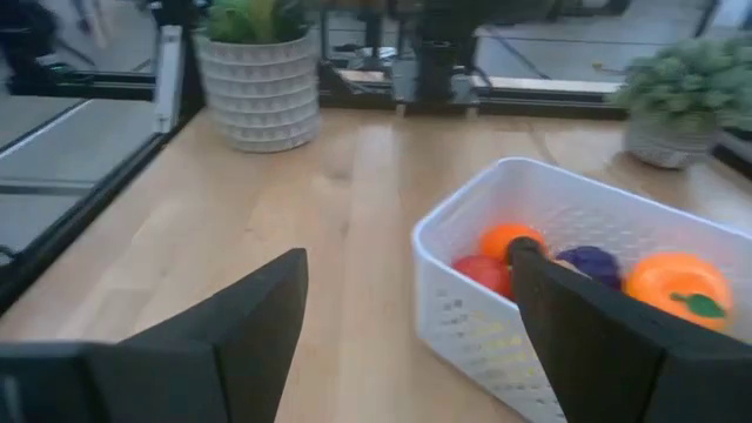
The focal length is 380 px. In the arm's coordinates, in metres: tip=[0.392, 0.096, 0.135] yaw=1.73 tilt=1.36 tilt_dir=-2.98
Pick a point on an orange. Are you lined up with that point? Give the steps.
Orange: pixel (675, 281)
Going straight down, the gripper lands: below the image
Gap right in the image ≈ 0.172 m
Gap up in the image ≈ 0.085 m
Image right, in the arm's axes = (cos(yaw), sin(yaw)) = (cos(1.73), sin(1.73)) = (-0.159, 0.987)
Image up, in the arm's axes = (-sin(yaw), cos(yaw)) = (-0.987, -0.159)
Move = gap right × image right + gap up × image up = 0.172 × (-0.159, 0.987) + 0.085 × (-0.987, -0.159) = (-0.111, 0.156) m
Target = tip + move = (0.392, 0.096) + (-0.111, 0.156) = (0.281, 0.252) m
Length of the move = √((-0.111)² + 0.156²) = 0.191 m
Lined up (within 0.02 m)? 0.191 ≥ 0.02, so no
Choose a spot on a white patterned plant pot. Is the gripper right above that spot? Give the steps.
White patterned plant pot: pixel (256, 75)
Going straight down, the gripper lands: below the image
Gap right in the image ≈ -0.138 m
Gap up in the image ≈ 0.337 m
Image right, in the arm's axes = (cos(yaw), sin(yaw)) = (cos(1.73), sin(1.73)) = (-0.159, 0.987)
Image up, in the arm's axes = (-sin(yaw), cos(yaw)) = (-0.987, -0.159)
Move = gap right × image right + gap up × image up = -0.138 × (-0.159, 0.987) + 0.337 × (-0.987, -0.159) = (-0.311, -0.190) m
Target = tip + move = (0.392, 0.096) + (-0.311, -0.190) = (0.081, -0.094) m
Length of the move = √((-0.311)² + (-0.190)²) = 0.364 m
Lined up (within 0.02 m)? 0.364 ≥ 0.02, so no
